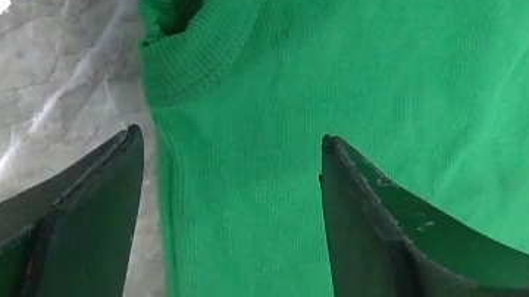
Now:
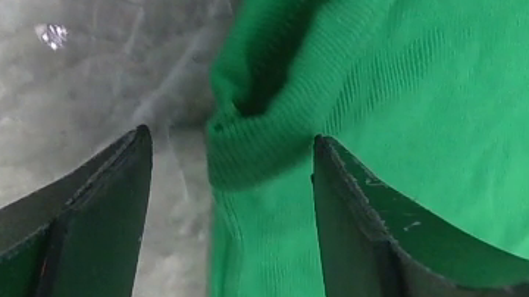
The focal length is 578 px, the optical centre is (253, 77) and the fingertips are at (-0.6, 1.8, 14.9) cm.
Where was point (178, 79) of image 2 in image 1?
[111, 37]
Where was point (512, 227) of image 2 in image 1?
[435, 158]
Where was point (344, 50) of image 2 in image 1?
out of view
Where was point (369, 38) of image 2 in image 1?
out of view
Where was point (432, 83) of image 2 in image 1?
[342, 18]
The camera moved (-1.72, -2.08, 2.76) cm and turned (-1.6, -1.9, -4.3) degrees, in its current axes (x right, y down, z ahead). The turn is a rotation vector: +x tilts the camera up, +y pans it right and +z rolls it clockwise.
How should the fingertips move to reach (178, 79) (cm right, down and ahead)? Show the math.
Match in image 1: (111, 37)
Lens distortion: small
With the camera's turn undone = (111, 37) rotated by (1.6, 1.9, 4.3) degrees = (135, 11)
Disparity in y = 11 - 79 = -68 px
Pixels from centre = 11 - 77 = -66 px
Depth = (focal length × move down - pixels from centre × move ahead) / disparity = (578 × (-2.08) - (-66) × 2.76) / (-68) = (-1202.24 - (-182.16)) / (-68) = -1020.08 / (-68) = 15.0 cm
Right of the camera = (x - centre x) × depth / focal length = (178 - 253) × 15.0 / 578 = -1.9 cm
Down from the camera = (y - centre y) × depth / focal length = (79 - 77) × 15.0 / 578 = 0.1 cm
Offset = (right, down, depth) - fingertips = (-1.9, 0.1, 15.0) - (-0.6, 1.8, 14.9) = (-1.3, -1.7, 0.1) cm
Between the fingers? maybe
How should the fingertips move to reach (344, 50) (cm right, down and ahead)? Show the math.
Match in image 1: out of view, so can't triangulate
Depth ≈ 15.0 cm
Right of the camera = (x - centre x) × depth / focal length = (344 - 253) × 15.0 / 578 = 2.4 cm
Down from the camera = (y - centre y) × depth / focal length = (50 - 77) × 15.0 / 578 = -0.7 cm
Offset = (right, down, depth) - fingertips = (2.4, -0.7, 15.0) - (-0.6, 1.8, 14.9) = (3.0, -2.5, 0.1) cm
Between the fingers? no
